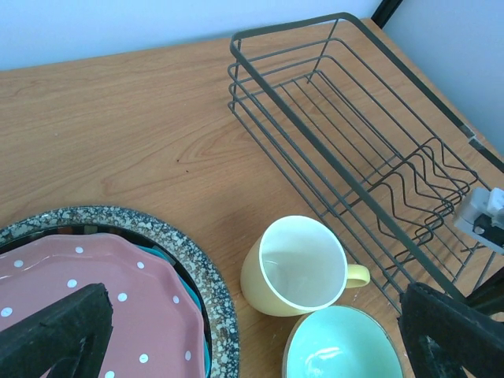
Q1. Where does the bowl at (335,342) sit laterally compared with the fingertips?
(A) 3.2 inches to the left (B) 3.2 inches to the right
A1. B

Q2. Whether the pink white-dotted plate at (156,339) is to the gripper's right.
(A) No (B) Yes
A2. A

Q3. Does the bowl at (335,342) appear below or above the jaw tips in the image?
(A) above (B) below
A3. B

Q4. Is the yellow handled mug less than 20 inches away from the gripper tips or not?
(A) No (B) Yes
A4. B

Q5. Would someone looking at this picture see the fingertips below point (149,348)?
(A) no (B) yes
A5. A

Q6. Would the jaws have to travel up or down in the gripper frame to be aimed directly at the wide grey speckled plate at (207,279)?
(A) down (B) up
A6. A

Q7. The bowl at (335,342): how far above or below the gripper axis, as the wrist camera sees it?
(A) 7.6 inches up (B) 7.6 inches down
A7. B

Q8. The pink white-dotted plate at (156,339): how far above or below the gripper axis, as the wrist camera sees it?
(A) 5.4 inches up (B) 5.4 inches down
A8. B

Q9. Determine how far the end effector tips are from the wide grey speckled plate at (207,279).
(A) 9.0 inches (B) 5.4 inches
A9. A

